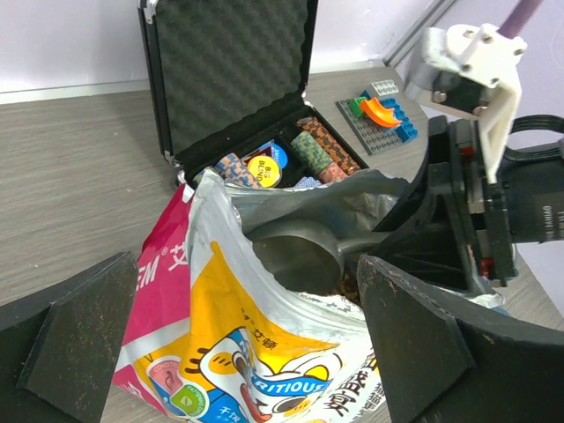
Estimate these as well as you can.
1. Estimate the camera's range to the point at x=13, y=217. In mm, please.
416 mm
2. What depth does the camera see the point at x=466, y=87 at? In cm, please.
18.2 cm
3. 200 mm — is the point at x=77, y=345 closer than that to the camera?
yes
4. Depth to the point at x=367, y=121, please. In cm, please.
77.1 cm
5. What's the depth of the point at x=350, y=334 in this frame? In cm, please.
19.9 cm
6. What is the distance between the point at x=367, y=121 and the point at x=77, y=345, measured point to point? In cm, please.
74.4 cm
